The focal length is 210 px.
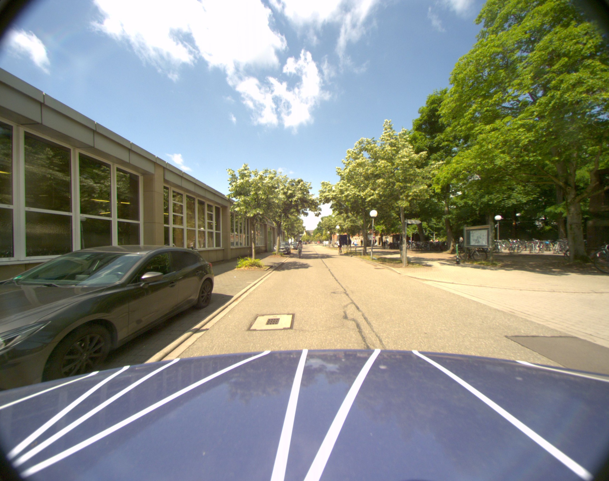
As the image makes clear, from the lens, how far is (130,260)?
11.5ft

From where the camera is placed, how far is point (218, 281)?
28.9 ft

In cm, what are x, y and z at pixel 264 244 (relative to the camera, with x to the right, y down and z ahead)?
(-601, 21, 3114)

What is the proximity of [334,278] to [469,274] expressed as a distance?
20.7 ft

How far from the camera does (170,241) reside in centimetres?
1007

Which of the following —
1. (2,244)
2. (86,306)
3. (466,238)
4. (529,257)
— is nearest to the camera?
(86,306)

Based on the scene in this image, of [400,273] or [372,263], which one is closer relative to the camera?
[400,273]

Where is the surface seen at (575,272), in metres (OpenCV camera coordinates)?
(11.48, 1.24, 9.12)

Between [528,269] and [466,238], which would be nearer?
[528,269]

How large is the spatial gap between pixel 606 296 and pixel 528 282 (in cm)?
221

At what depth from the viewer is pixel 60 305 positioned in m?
2.42

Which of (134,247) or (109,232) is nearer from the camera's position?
(109,232)

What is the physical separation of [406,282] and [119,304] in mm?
9090

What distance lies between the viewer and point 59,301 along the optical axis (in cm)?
261

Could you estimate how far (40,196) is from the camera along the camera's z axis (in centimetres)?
1639

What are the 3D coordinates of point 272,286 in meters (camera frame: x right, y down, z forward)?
(-1.25, 1.65, 8.16)

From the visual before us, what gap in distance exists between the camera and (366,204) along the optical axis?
19.1m

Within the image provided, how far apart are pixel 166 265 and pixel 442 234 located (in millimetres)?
43081

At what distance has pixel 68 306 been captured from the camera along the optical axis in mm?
2430

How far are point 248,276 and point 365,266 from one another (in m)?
7.99

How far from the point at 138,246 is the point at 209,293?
17.2ft

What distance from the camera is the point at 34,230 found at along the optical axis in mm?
5025

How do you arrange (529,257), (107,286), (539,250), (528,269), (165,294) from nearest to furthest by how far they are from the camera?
(165,294) → (107,286) → (528,269) → (529,257) → (539,250)
